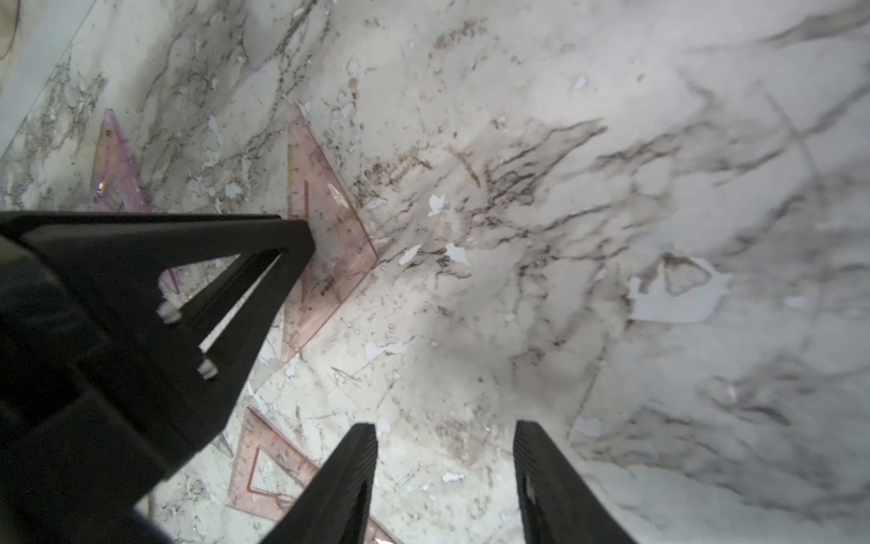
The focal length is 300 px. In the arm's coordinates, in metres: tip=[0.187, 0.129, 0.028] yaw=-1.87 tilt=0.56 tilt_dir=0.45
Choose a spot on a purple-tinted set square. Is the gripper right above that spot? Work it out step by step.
Purple-tinted set square: pixel (115, 164)
Where the gripper would land: (465, 405)
Offset right in the image ≈ -0.243 m
Offset up in the image ≈ 0.108 m
Image right, in the arm's axes = (cos(yaw), sin(yaw)) = (cos(-1.87), sin(-1.87)) = (-0.295, -0.956)
Image up, in the arm's axes = (-sin(yaw), cos(yaw)) = (0.956, -0.295)
Move = offset right × image right + offset up × image up = -0.243 × (-0.295, -0.956) + 0.108 × (0.956, -0.295) = (0.175, 0.200) m
New position = tip + move = (0.187, 0.129) + (0.175, 0.200) = (0.362, 0.329) m
Distance to move = √(0.175² + 0.200²) = 0.266 m
Lined up (within 0.02 m)? 0.266 ≥ 0.02, so no
